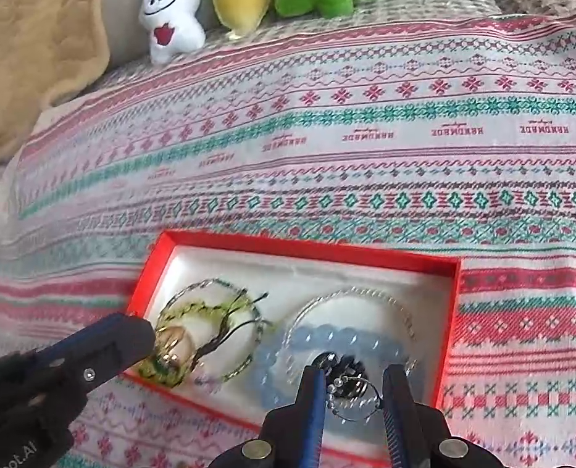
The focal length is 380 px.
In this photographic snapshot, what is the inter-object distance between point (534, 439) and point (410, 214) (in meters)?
0.16

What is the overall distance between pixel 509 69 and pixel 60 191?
0.56 m

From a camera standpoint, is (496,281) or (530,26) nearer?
(496,281)

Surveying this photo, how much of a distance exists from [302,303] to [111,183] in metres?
0.33

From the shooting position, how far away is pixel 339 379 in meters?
0.15

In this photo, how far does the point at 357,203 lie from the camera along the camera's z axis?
10.34 inches

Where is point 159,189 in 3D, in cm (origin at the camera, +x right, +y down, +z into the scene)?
(-12.4, -4.4, 35.0)

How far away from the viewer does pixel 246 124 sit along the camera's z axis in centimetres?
35.9

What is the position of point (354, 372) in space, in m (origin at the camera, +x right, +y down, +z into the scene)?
(0.027, 0.059, 0.152)

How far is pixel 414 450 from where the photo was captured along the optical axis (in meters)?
0.07

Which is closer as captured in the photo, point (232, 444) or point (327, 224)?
point (232, 444)

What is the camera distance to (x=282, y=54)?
38.1 centimetres

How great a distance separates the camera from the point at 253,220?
27.5 centimetres

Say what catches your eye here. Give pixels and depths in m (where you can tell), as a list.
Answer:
- small silver hoop earring [357,393]
- blue bead bracelet [292,347]
- red jewelry box [447,334]: 0.138 m
- beige blanket [15,57]

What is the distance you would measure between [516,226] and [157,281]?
0.752 feet

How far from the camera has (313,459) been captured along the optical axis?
7.7cm

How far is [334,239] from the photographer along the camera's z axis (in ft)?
0.80

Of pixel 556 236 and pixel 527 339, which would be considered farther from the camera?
pixel 556 236
